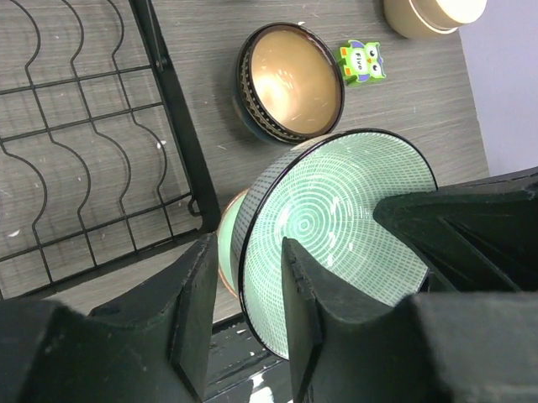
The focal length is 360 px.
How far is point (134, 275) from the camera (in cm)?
34.4
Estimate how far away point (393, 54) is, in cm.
51.1
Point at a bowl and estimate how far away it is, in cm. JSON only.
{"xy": [287, 88], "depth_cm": 40.0}
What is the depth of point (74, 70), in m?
0.323
